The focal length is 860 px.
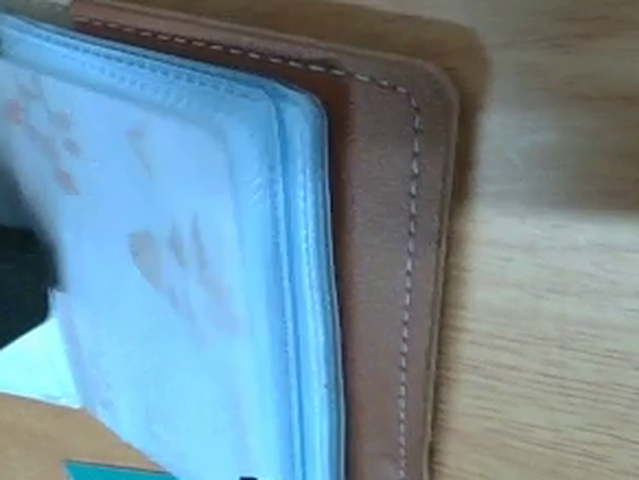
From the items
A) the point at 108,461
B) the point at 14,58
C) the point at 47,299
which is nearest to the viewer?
the point at 14,58

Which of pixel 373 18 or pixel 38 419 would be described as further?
pixel 38 419

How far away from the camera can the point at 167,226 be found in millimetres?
130

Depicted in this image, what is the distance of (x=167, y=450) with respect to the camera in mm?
170

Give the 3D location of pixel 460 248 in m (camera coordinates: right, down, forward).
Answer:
(0.018, 0.001, 0.116)

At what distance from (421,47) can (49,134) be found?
65 millimetres

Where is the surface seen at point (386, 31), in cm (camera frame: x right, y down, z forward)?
(0.8, -2.4, 10.3)

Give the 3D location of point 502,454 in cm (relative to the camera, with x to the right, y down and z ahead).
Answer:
(2.6, 3.2, 13.4)

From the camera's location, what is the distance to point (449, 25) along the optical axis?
98mm

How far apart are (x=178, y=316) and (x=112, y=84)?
42mm

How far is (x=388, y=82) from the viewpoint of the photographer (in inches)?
4.12

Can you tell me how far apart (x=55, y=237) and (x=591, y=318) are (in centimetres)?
9.0

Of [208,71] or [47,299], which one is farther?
[47,299]

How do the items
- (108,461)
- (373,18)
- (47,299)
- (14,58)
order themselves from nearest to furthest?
(373,18), (14,58), (47,299), (108,461)

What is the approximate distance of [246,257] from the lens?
12.3 cm

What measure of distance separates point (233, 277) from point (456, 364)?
0.034 m

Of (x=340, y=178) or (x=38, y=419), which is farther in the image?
(x=38, y=419)

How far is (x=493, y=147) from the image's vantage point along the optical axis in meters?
0.105

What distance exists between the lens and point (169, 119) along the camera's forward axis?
4.61 inches

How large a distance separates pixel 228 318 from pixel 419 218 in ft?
0.119

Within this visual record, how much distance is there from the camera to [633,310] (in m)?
0.107

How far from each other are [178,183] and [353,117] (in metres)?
0.029

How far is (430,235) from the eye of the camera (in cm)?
11.4
